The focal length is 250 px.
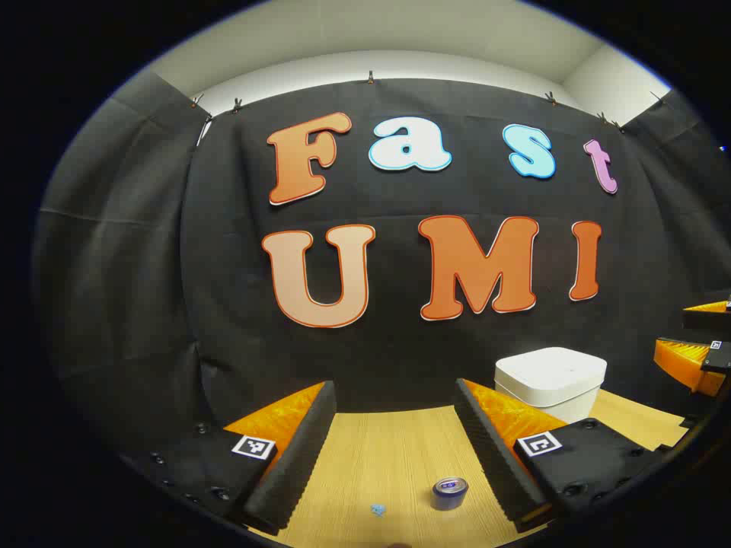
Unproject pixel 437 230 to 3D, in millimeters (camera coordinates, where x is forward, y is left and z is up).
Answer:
(608, -186, 132)

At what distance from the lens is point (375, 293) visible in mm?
627

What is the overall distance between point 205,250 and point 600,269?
1.229 meters

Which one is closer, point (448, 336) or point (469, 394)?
point (469, 394)

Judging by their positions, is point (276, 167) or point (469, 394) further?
point (276, 167)

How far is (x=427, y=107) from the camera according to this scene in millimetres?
616

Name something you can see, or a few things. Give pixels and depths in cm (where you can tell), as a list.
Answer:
- tiny blue crumpled scrap [378,509]
- wooden desk [394,448]: 44.6 cm
- bin [549,379]
- blue pop can [448,492]

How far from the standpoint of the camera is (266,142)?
0.671m

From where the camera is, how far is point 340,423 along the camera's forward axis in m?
0.583

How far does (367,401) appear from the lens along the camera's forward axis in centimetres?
63.1

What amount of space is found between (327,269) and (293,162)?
39.7 cm

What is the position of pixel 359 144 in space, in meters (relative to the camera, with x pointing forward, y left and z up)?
(0.638, 0.030, 0.441)

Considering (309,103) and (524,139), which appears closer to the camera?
(524,139)

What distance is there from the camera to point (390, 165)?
623 millimetres

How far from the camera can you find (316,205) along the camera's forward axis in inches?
25.42

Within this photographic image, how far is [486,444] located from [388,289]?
554 mm

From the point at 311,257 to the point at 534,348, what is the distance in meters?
0.720

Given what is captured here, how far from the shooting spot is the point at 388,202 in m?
0.624
